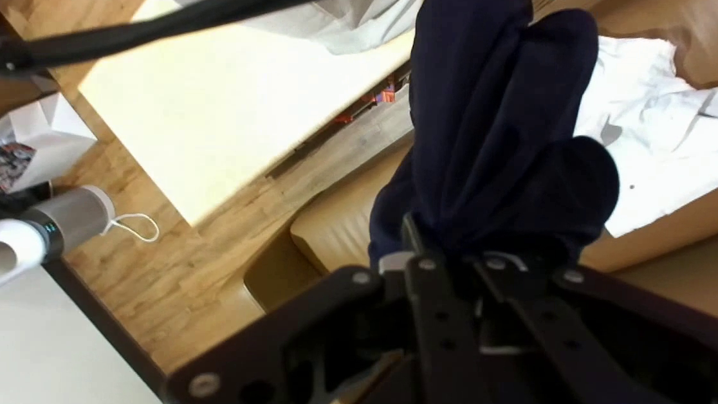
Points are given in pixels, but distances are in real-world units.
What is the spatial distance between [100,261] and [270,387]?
2.42 metres

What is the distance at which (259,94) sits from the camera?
113.9 cm

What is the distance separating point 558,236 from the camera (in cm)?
15.2

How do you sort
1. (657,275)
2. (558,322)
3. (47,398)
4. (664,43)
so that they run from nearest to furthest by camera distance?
(558,322)
(664,43)
(657,275)
(47,398)

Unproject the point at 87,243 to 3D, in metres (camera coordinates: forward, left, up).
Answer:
(2.160, 1.254, -0.192)

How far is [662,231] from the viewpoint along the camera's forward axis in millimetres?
992

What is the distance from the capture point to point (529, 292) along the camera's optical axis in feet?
0.38

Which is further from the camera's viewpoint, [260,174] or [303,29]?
[260,174]

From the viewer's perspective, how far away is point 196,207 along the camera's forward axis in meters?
1.33

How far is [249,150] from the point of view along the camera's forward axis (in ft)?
3.96

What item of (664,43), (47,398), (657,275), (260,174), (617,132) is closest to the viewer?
(664,43)

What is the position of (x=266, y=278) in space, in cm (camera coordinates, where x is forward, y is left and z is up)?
(112.6, 22.3, -18.4)

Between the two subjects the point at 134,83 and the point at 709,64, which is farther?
the point at 134,83

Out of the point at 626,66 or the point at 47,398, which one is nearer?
the point at 626,66

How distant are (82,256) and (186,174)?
1.26 meters

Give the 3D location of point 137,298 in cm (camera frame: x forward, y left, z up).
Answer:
(220.0, 104.0, -45.2)

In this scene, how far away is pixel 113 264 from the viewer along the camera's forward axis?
216.1cm

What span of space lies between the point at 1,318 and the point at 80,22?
1195 mm

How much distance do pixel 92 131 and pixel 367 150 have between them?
1.15 meters

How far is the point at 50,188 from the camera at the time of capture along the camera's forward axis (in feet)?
6.66

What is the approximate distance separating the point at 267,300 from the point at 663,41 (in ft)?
3.03

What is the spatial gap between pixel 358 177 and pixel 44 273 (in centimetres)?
165.4

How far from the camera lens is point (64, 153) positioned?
186.5cm
